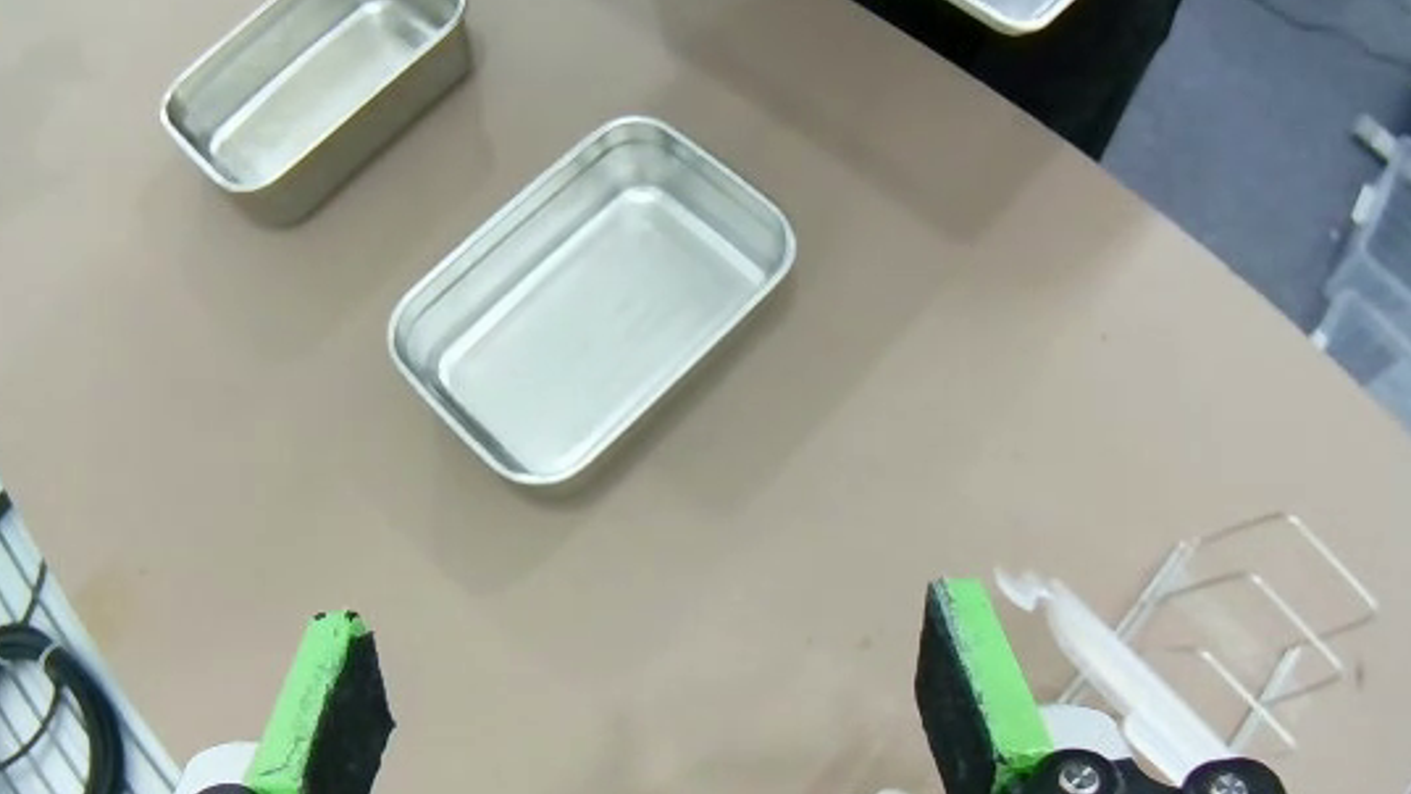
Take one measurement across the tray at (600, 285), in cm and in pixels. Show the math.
True size ≈ 19.0 cm
Opposite edges: (451, 424), (725, 165)
Size in pixels = √((725 - 451)² + (424 - 165)²) = 377 px
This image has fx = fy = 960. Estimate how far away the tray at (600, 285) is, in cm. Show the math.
Distance = focal length × true size / size in pixels = 960 × 19.0 / 377 = 48.4 cm
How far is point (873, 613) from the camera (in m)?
0.437
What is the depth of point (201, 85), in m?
0.545
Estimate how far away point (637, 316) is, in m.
0.503
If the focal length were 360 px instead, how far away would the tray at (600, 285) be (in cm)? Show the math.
Distance = focal length × true size / size in pixels = 360 × 19.0 / 377 = 18.1 cm
